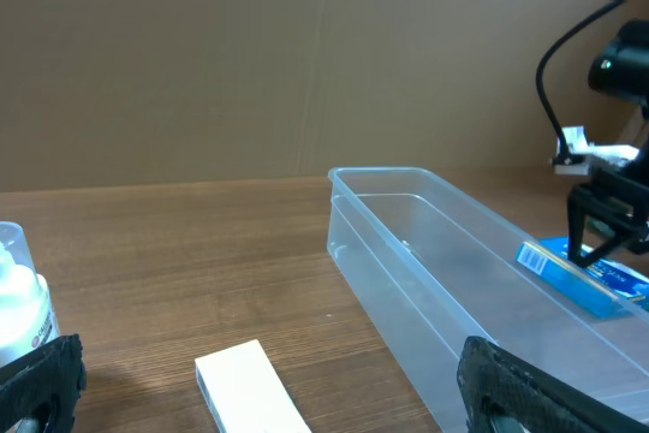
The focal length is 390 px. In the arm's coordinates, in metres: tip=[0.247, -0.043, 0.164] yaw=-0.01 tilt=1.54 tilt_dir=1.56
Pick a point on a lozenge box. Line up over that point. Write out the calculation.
Lozenge box: at (584, 276)
Going straight down, the gripper lands: below the image
Offset right in the image ~ 0.242 m
Offset up in the image ~ 0.170 m
Image right, in the arm's axes = (cos(yaw), sin(yaw)) = (cos(-0.01), sin(-0.01)) = (1.000, -0.010)
Image up, in the arm's axes = (-sin(yaw), cos(yaw)) = (0.010, 1.000)
Move = offset right * image right + offset up * image up = 0.242 * (1.000, -0.010) + 0.170 * (0.010, 1.000) = (0.244, 0.168) m
Goal = tip + move = (0.247, -0.043) + (0.244, 0.168) = (0.491, 0.125) m
Distance to move = sqrt(0.244**2 + 0.168**2) = 0.296 m
Already lined up (within 0.02 m)? 0.296 >= 0.02, so no
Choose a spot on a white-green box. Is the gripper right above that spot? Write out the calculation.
White-green box: at (248, 385)
Going straight down, the gripper lands: below the image
Offset right in the image ~ -0.005 m
Offset up in the image ~ 0.115 m
Image right, in the arm's axes = (cos(yaw), sin(yaw)) = (cos(-0.01), sin(-0.01)) = (1.000, -0.010)
Image up, in the arm's axes = (-sin(yaw), cos(yaw)) = (0.010, 1.000)
Move = offset right * image right + offset up * image up = -0.005 * (1.000, -0.010) + 0.115 * (0.010, 1.000) = (-0.004, 0.115) m
Goal = tip + move = (0.247, -0.043) + (-0.004, 0.115) = (0.243, 0.072) m
Distance to move = sqrt((-0.004)**2 + 0.115**2) = 0.115 m
Lined up (within 0.02 m)? 0.115 >= 0.02, so no
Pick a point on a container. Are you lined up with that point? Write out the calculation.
Container: at (453, 277)
Going straight down, the gripper lands: below the image
Offset right in the image ~ 0.211 m
Offset up in the image ~ 0.281 m
Image right, in the arm's axes = (cos(yaw), sin(yaw)) = (cos(-0.01), sin(-0.01)) = (1.000, -0.010)
Image up, in the arm's axes = (-sin(yaw), cos(yaw)) = (0.010, 1.000)
Move = offset right * image right + offset up * image up = 0.211 * (1.000, -0.010) + 0.281 * (0.010, 1.000) = (0.214, 0.279) m
Goal = tip + move = (0.247, -0.043) + (0.214, 0.279) = (0.461, 0.236) m
Distance to move = sqrt(0.214**2 + 0.279**2) = 0.352 m
Lined up (within 0.02 m)? 0.352 >= 0.02, so no
